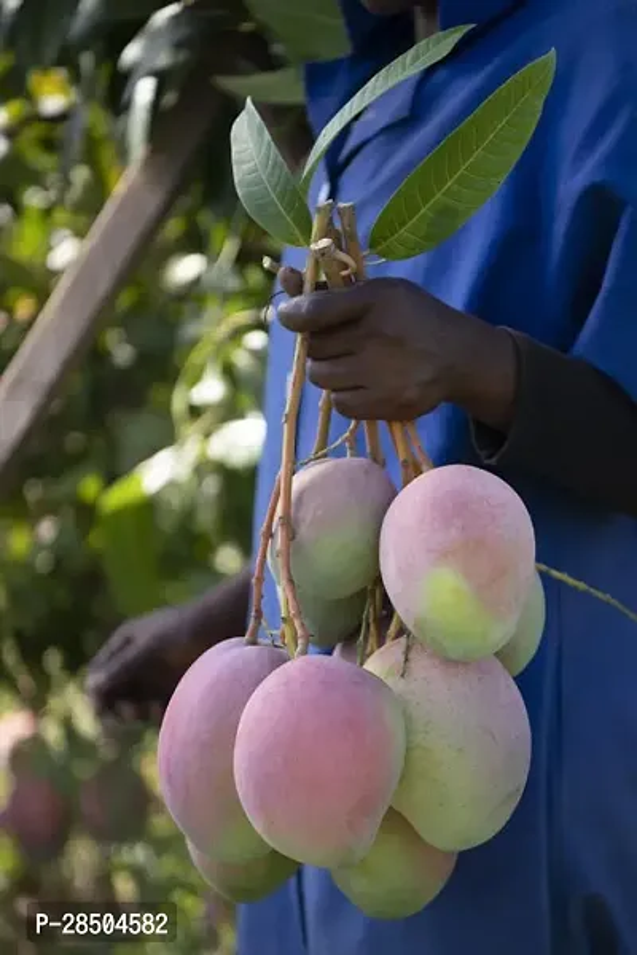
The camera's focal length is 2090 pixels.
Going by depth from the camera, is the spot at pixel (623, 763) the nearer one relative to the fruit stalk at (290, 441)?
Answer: no
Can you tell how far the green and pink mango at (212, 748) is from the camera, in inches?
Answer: 45.6 inches
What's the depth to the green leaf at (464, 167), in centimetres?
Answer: 117.2 centimetres
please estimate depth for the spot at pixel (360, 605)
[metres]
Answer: 1.218 metres
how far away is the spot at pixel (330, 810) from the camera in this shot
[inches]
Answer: 43.5 inches
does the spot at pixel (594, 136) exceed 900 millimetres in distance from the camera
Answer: yes
